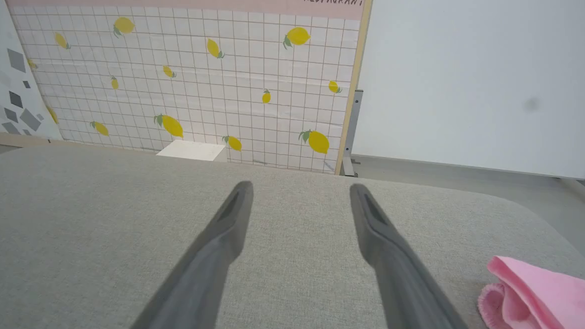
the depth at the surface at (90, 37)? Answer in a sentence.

The image puts the surface at (90, 37) at a depth of 793 mm.

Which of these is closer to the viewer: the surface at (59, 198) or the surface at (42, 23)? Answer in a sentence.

Of the surface at (59, 198) and the surface at (42, 23), nearest the camera position is the surface at (59, 198).

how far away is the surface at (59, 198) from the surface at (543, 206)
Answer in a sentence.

The surface at (543, 206) and the surface at (59, 198) sit about 1389 mm from each other.

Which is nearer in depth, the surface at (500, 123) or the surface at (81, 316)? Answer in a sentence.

Of the surface at (500, 123) and the surface at (81, 316), the one in front from the camera's view is the surface at (81, 316).

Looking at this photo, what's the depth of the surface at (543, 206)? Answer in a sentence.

The surface at (543, 206) appears at a camera distance of 886 mm.

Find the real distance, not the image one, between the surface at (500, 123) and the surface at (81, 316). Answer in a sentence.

A straight line from the surface at (500, 123) to the surface at (81, 316) would be 1232 mm long.

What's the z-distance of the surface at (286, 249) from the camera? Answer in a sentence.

The camera is separated from the surface at (286, 249) by 276 mm.

